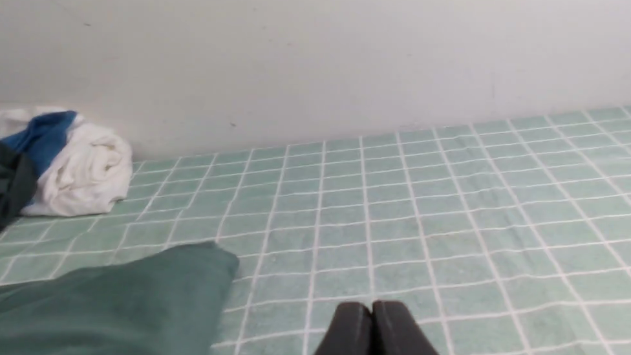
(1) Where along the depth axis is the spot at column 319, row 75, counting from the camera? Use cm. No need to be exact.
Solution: 75 centimeters
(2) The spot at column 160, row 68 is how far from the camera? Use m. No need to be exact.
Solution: 0.76 meters
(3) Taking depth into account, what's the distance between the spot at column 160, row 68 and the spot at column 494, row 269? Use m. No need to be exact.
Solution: 0.50 meters
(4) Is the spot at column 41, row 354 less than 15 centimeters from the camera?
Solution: No
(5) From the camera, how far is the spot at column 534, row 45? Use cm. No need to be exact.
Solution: 72 centimeters
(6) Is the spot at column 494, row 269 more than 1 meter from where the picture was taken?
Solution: No
